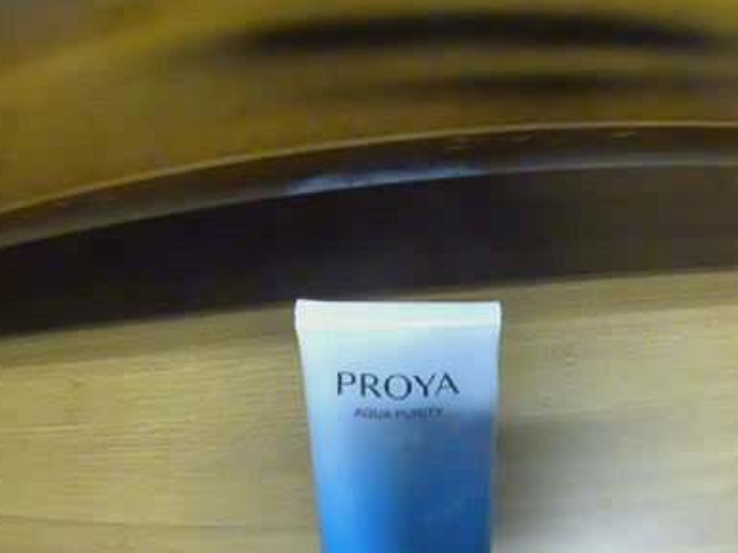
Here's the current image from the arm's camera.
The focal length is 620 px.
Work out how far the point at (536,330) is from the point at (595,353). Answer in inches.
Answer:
The distance is about 0.7 inches.
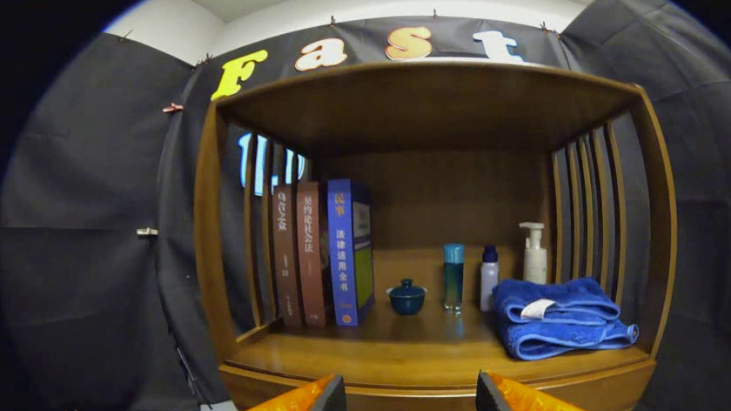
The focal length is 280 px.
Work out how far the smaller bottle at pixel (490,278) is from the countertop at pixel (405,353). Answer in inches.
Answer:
The distance is about 9.8 inches.
